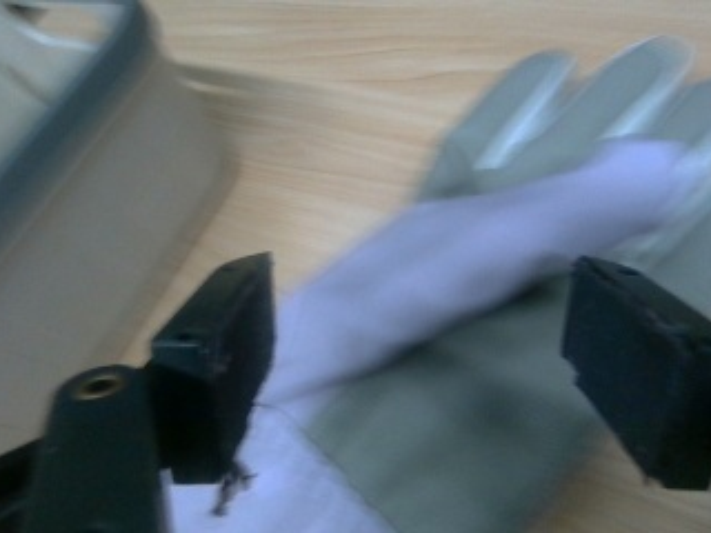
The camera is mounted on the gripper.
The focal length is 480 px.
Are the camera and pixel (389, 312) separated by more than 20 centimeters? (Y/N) N.
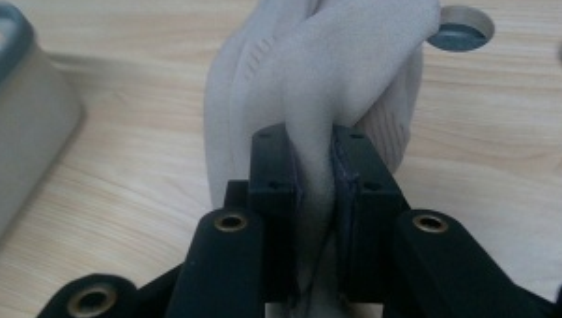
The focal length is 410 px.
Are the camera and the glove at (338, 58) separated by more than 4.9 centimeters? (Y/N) Y.
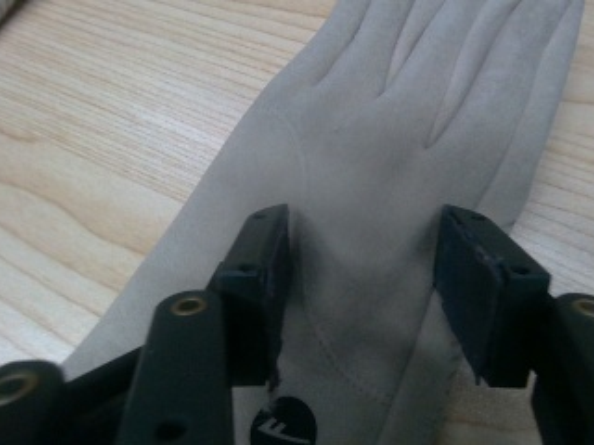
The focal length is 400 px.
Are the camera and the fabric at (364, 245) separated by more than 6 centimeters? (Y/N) Y.
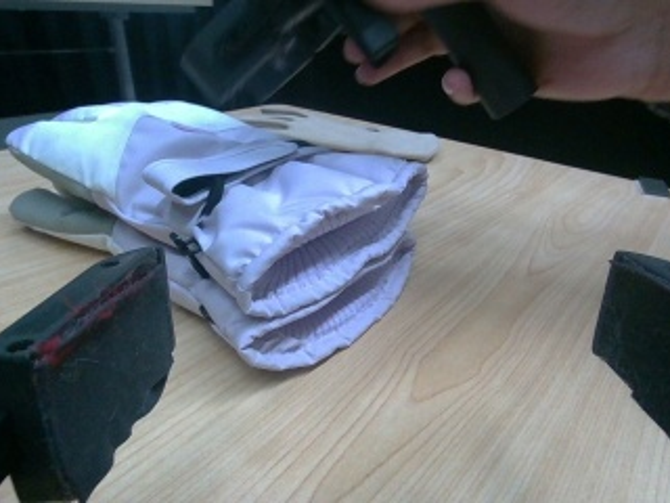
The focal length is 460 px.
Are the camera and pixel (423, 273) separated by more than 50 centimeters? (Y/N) N.
